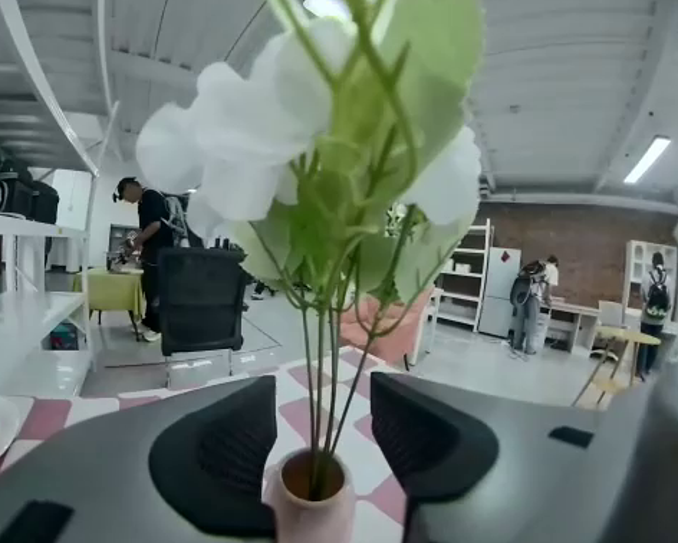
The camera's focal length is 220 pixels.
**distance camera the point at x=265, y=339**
7.8 feet

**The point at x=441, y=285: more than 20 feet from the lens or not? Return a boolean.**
False

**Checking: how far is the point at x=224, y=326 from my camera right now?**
3.8 feet

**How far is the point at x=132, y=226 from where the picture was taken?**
10.7 feet

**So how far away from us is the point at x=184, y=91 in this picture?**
5.8 feet

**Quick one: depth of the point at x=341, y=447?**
0.7 feet

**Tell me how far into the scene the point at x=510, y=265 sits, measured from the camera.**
10.6 feet

